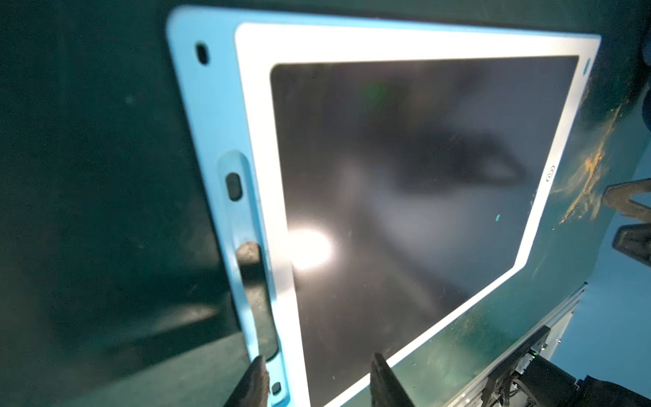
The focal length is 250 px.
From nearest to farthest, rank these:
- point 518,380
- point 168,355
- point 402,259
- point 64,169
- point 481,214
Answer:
point 64,169, point 168,355, point 402,259, point 481,214, point 518,380

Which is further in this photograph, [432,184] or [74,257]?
[432,184]

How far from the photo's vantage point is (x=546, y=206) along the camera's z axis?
0.255m

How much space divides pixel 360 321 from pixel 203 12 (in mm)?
145

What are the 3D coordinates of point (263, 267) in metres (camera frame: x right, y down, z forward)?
(-0.024, 0.024, 0.098)

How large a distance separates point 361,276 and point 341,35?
0.330ft

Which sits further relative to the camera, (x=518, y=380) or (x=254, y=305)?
(x=518, y=380)

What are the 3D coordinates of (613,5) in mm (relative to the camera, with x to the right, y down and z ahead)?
(201, -129, 187)

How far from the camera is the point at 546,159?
0.692 ft

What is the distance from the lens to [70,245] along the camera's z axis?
0.211 ft

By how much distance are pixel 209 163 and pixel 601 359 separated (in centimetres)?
86.2

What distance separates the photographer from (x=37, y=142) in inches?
2.20

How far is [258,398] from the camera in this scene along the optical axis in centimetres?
7.3

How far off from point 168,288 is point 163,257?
1.1cm

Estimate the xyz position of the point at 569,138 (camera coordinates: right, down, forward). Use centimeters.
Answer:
(21.2, -5.3, 22.8)

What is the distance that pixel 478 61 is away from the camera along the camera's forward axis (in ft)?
0.417

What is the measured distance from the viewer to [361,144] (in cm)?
10.4

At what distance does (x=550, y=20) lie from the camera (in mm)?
151

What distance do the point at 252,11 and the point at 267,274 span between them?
0.268ft

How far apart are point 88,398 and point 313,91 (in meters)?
0.121

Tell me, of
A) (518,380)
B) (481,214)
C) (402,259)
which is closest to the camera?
(402,259)

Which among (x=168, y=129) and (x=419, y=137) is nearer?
(x=168, y=129)

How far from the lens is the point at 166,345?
0.286ft
